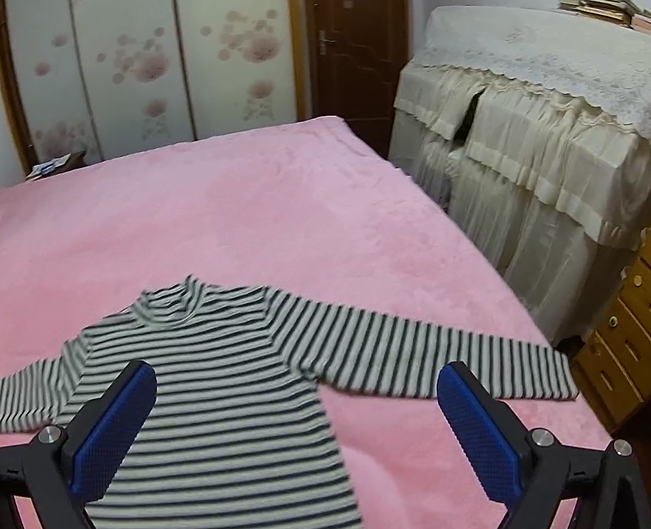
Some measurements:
which is deeper the surface at x=170, y=301 or the surface at x=446, y=255
Answer in JSON.

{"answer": "surface at x=446, y=255"}

distance camera the surface at x=79, y=28
Report lengths in centimetres. Answer in JSON.

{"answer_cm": 129.6}

does the surface at x=219, y=192 exceed 180 centimetres in distance from the camera
Answer in JSON.

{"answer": false}

how far is it the surface at x=446, y=255 to the surface at x=170, y=301
Report lengths in centimetres. Answer in JSON.

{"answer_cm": 55.2}

Depth reading at the surface at x=83, y=255 in centimetres? Answer in JSON.

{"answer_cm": 72.3}

What's the as-the-crow-flies distance from the surface at x=208, y=90 to the surface at x=524, y=356 in centimetres? Answer in JSON.

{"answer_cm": 214.7}

How far is the surface at x=208, y=90 from me, looking through this camera in centimetres? Answer in JSON.

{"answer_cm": 184.7}

